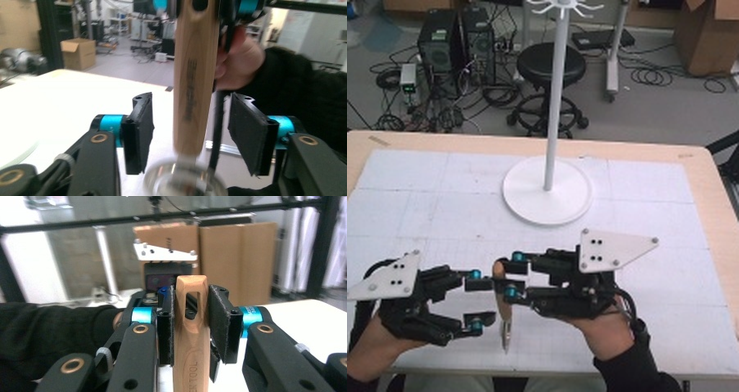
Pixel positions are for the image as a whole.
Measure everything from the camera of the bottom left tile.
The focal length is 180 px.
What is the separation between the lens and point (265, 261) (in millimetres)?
1832

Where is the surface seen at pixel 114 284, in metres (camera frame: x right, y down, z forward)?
(-0.731, -0.114, 2.224)

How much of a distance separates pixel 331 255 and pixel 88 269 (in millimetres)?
2514

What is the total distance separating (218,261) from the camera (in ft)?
5.87

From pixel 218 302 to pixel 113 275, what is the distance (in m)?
2.23

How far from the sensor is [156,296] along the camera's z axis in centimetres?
21.6

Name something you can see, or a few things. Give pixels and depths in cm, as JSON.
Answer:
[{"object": "handle", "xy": [191, 359], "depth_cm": 10.9}]

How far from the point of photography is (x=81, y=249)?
230.6cm

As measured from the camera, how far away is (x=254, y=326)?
7.0 centimetres

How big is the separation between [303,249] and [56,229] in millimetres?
1707

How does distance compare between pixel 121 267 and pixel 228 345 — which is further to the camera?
pixel 121 267

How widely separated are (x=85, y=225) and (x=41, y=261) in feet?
5.81

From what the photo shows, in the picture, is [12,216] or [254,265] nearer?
[254,265]

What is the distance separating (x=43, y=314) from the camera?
1.082ft

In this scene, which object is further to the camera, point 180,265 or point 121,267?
point 121,267

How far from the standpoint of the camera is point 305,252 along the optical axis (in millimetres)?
1387

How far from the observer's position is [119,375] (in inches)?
1.88

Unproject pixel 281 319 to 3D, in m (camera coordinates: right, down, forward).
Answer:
(0.319, 0.077, 0.524)
